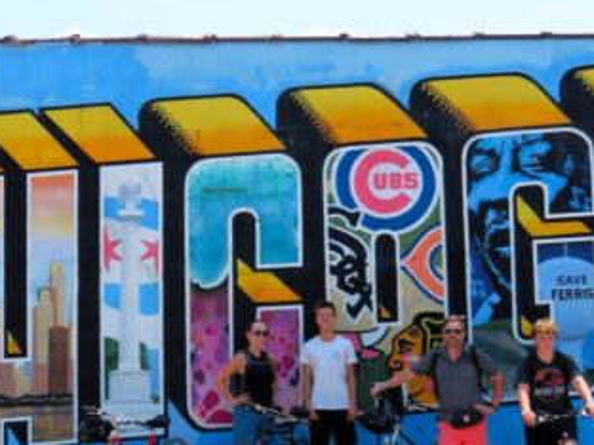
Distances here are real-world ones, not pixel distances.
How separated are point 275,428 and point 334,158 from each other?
2424mm

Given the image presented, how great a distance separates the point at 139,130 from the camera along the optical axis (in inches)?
400

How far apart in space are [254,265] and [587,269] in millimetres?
2962

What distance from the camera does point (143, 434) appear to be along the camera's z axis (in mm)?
9947

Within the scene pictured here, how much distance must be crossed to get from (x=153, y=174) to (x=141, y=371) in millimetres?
1749

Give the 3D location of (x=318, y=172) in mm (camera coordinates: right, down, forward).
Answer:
(195, -453, 10227)

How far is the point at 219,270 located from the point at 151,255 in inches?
24.6

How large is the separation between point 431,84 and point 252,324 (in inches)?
107

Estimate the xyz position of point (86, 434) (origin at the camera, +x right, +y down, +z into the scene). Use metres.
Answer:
(-1.78, 1.79, 9.63)

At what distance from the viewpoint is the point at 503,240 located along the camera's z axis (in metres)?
10.3

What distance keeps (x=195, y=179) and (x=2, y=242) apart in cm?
180

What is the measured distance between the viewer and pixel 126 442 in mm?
9902

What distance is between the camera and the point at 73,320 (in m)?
10.0

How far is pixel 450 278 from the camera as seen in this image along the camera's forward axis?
33.7 feet

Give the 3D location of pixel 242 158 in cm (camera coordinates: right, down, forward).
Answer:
(-49, -57, 1019)

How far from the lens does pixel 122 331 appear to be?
10.0m

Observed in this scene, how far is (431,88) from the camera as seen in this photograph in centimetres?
1035

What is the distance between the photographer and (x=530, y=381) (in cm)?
920
